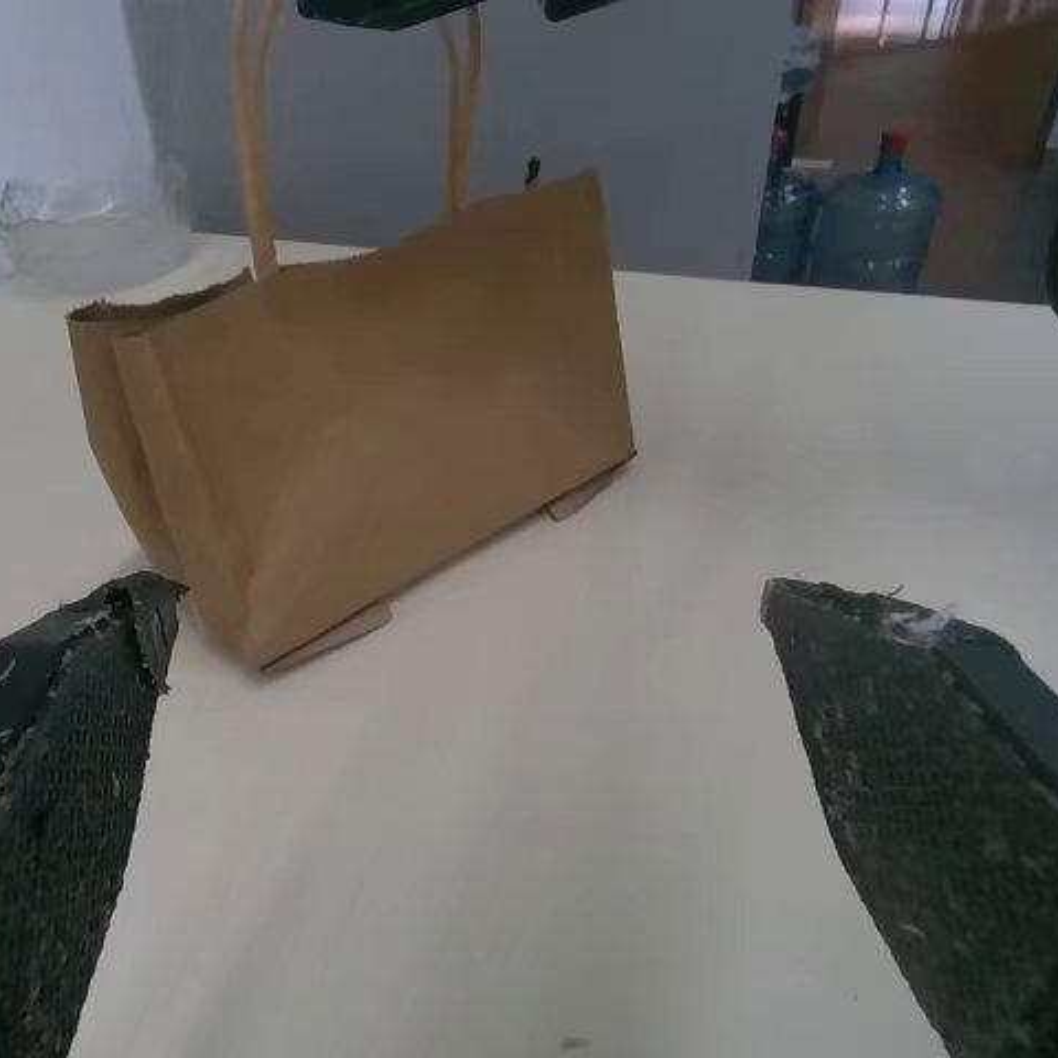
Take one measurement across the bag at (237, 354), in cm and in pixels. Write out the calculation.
True span ≈ 15.9 cm
Edge pixels: (90, 443), (496, 199)
Span in the image = √((496 - 90)² + (443 - 199)²) = 474 px
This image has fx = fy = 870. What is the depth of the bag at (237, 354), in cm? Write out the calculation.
Distance = focal length · true span / span in the image = 870 · 15.9 / 474 = 29.2 cm
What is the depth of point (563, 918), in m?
0.24
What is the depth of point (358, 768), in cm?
28.5
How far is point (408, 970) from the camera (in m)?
0.23
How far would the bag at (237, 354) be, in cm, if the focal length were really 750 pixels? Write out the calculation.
Distance = focal length · true span / span in the image = 750 · 15.9 / 474 = 25.2 cm
